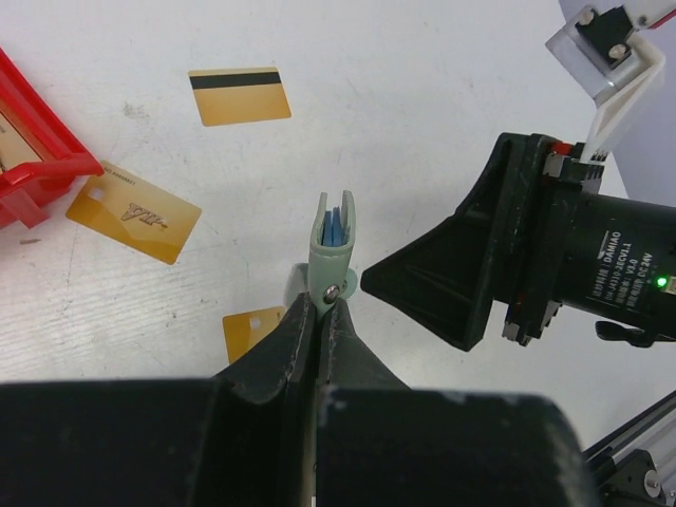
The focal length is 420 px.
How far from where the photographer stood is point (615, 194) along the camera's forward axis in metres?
0.58

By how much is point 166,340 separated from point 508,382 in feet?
1.13

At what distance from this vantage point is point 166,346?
31.7 cm

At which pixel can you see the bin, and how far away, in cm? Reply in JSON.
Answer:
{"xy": [48, 143], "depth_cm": 27.3}

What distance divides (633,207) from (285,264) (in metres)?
0.26

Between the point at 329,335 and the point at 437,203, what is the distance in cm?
37.1

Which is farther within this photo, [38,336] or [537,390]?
[537,390]

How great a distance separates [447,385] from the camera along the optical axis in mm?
410

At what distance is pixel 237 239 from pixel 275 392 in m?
0.30

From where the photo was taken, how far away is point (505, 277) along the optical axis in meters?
0.19

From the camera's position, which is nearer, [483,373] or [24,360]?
[24,360]

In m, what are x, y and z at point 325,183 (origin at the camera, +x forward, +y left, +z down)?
(0.399, 0.010, -0.072)

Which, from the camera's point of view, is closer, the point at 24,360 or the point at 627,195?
the point at 24,360

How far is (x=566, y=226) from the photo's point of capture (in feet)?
0.58

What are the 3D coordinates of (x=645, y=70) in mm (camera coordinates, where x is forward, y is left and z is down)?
(172, -130, -79)

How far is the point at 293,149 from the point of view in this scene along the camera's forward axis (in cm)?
39.2

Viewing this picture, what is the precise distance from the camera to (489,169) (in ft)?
0.59

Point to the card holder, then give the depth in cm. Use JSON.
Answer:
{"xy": [334, 245], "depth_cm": 13.1}

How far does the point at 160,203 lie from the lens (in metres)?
0.34
